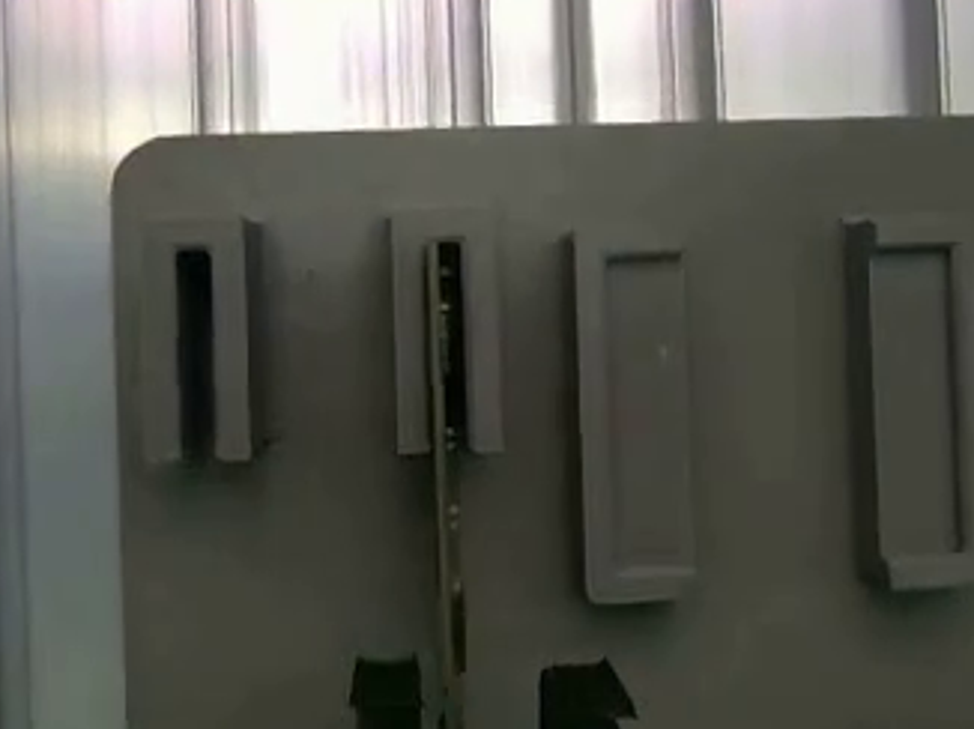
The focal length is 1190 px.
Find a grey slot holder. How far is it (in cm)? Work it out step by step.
Pixel: (912, 270)
Endpoints: (911, 216), (929, 589)
Span in pixels = sqrt((929 - 911)^2 + (589 - 216)^2) = 373 px
Physical span: about 5.8 cm
Distance from the camera = focal length * physical span / span in pixels = 1190 * 5.8 / 373 = 18.5 cm
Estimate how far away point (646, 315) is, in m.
0.184
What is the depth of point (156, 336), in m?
0.172
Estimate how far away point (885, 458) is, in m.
0.186
